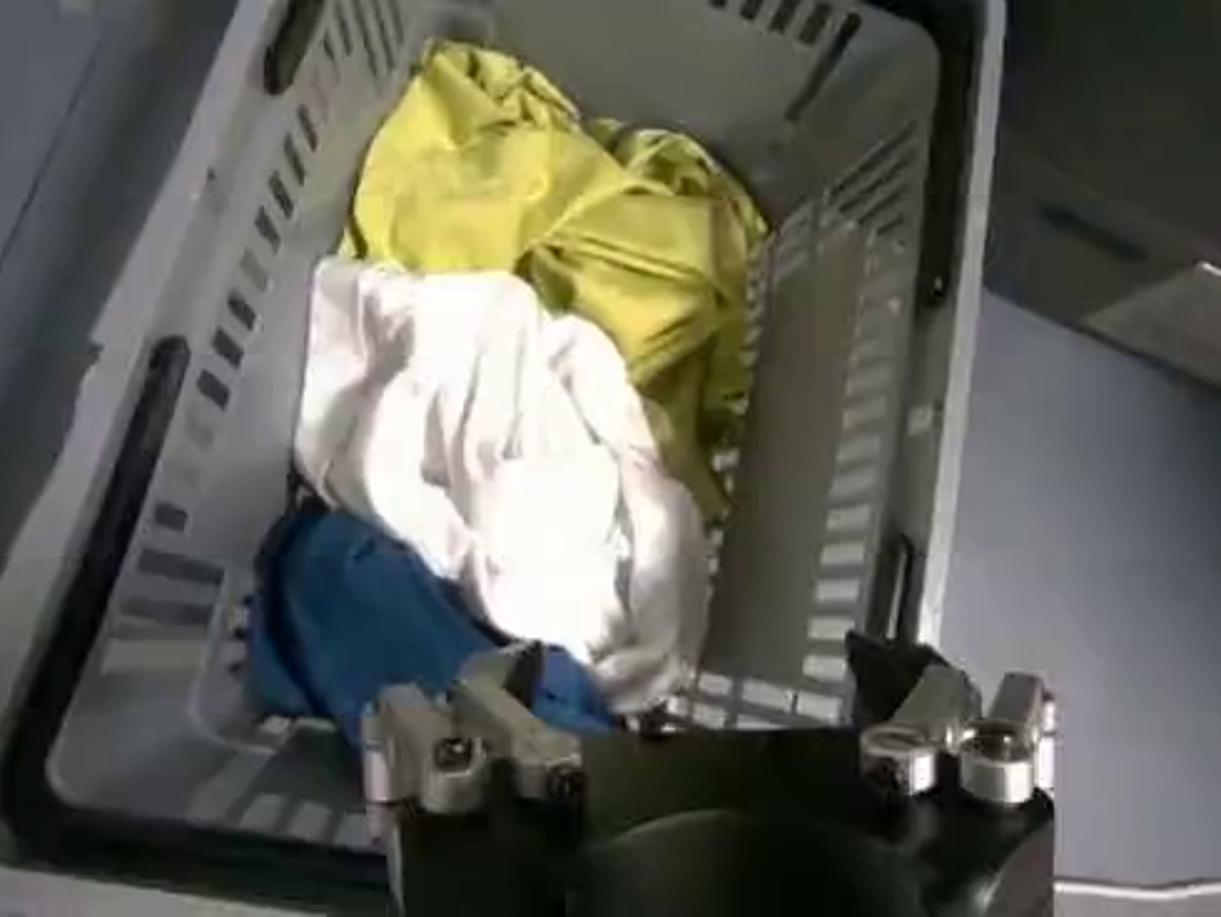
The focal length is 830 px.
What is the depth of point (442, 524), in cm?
47.4
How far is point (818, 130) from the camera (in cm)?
55.5
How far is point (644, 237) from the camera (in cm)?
56.7
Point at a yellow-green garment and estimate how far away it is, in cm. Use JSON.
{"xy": [601, 208], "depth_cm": 56.6}
